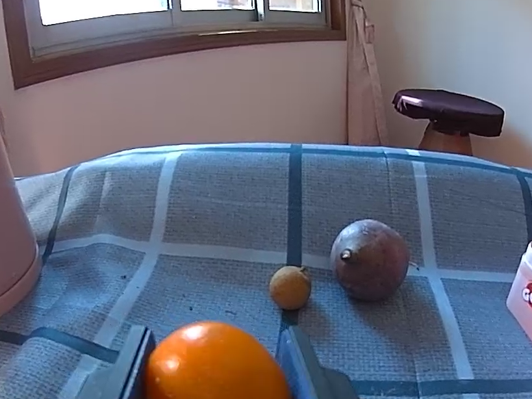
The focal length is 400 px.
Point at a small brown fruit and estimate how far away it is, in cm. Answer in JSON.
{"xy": [291, 284], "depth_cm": 23.8}
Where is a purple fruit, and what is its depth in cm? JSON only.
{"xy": [370, 254], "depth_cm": 22.4}
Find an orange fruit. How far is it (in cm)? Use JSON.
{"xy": [215, 386], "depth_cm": 9.0}
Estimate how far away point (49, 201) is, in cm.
35.5
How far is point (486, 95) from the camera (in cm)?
185.0
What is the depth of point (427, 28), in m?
1.903
